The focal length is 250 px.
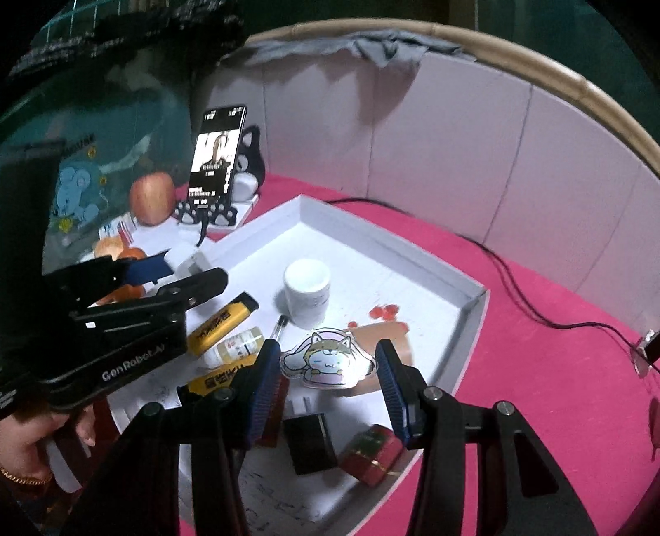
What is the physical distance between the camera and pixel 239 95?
0.351 m

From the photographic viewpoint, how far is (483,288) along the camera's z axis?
214mm

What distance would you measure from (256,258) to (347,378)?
214 millimetres

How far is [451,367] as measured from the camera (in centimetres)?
18.2

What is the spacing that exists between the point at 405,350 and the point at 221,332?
0.154 meters

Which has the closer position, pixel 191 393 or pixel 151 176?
pixel 191 393

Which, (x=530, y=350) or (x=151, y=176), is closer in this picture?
(x=530, y=350)

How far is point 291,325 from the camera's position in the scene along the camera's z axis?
0.746 ft

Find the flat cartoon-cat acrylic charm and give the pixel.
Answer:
(327, 358)

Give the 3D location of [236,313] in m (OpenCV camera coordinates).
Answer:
(-0.082, 0.032, 0.219)

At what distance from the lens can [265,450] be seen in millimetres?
151

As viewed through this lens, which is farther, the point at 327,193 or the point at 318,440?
the point at 327,193

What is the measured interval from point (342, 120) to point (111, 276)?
13.29 inches

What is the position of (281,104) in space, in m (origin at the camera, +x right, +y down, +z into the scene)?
(-0.074, -0.281, 0.335)

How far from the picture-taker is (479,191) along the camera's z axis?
0.279m

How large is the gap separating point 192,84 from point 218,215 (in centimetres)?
33.4

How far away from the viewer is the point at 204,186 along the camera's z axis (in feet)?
0.984

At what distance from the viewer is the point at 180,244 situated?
165mm

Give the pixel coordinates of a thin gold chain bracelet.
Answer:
(20, 480)
